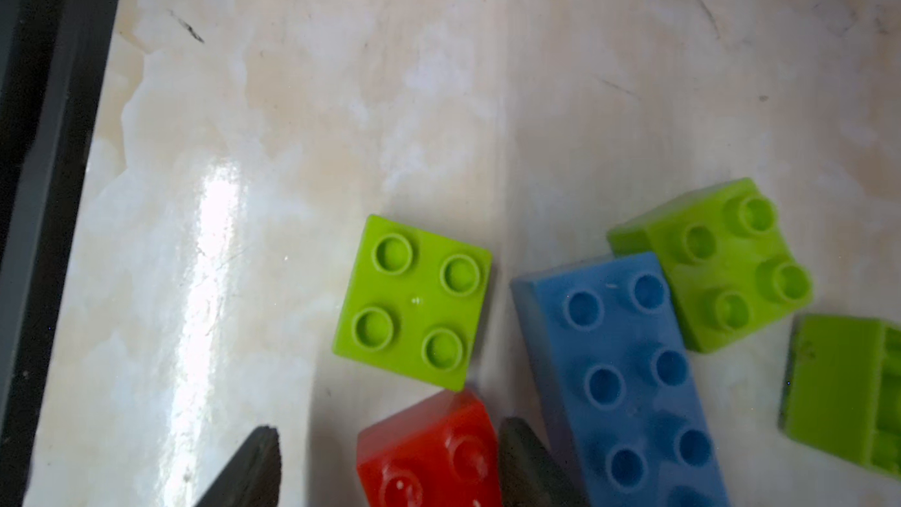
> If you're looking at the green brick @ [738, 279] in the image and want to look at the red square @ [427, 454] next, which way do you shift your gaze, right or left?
left
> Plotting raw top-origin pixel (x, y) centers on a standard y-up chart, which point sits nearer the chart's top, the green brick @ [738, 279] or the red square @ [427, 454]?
the red square
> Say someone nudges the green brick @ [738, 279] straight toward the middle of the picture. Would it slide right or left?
left
